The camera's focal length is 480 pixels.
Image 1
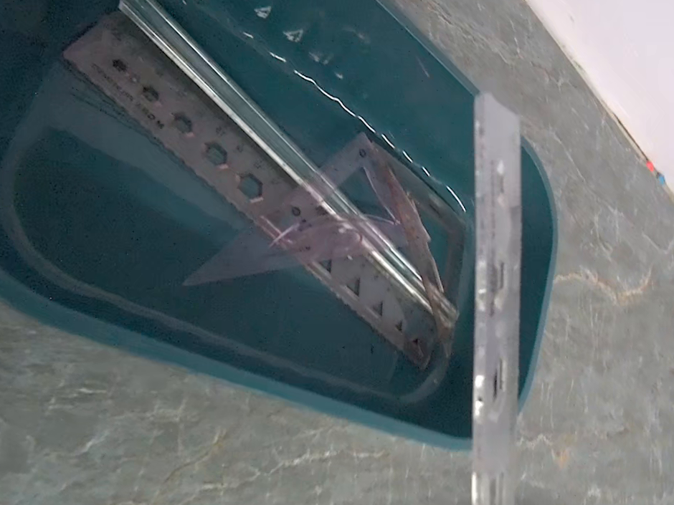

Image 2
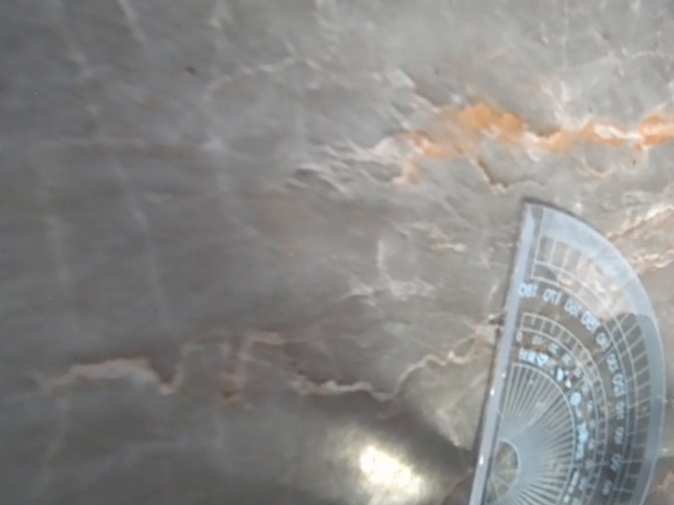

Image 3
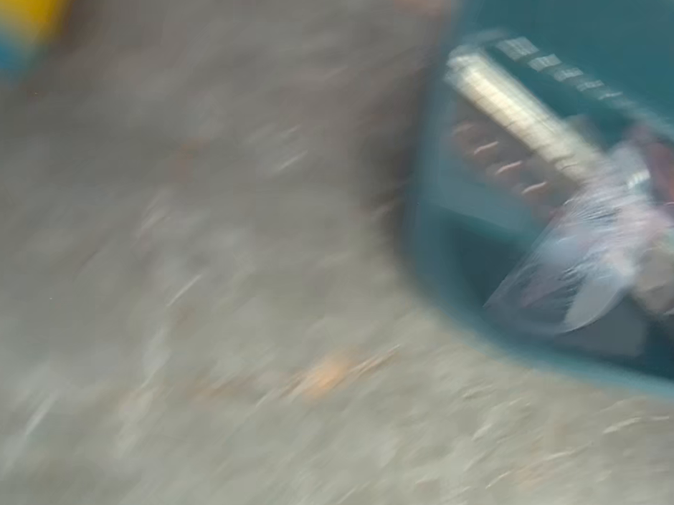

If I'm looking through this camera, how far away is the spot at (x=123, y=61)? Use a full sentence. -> Relative to the camera, the spot at (x=123, y=61) sits at a depth of 8.4 inches.
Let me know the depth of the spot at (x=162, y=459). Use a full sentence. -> The spot at (x=162, y=459) lies at roughly 7.8 inches from the camera.
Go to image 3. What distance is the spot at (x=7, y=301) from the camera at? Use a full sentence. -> Seen from the camera, the spot at (x=7, y=301) lies at a depth of 7.8 inches.
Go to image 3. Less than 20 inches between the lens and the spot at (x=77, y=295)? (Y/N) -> Y
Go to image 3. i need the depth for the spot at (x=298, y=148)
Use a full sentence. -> The camera's distance to the spot at (x=298, y=148) comes out to 8.7 inches.
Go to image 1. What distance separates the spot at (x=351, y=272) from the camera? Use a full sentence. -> From the lens, the spot at (x=351, y=272) is about 10.6 inches away.
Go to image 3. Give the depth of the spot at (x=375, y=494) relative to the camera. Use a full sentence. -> Looking through the camera, the spot at (x=375, y=494) is about 8.2 inches away.
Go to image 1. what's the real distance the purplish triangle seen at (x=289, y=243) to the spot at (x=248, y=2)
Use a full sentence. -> A straight line from the purplish triangle seen at (x=289, y=243) to the spot at (x=248, y=2) would be 4.1 inches long.
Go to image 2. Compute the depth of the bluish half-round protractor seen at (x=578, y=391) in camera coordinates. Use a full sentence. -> The distance between the lens and the bluish half-round protractor seen at (x=578, y=391) is 3.9 inches.
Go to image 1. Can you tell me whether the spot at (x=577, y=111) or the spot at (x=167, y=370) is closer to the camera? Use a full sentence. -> Between the spot at (x=577, y=111) and the spot at (x=167, y=370), the lens is nearest to the spot at (x=167, y=370).
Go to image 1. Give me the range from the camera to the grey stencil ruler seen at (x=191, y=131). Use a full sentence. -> The z-distance from the camera to the grey stencil ruler seen at (x=191, y=131) is 9.6 inches.
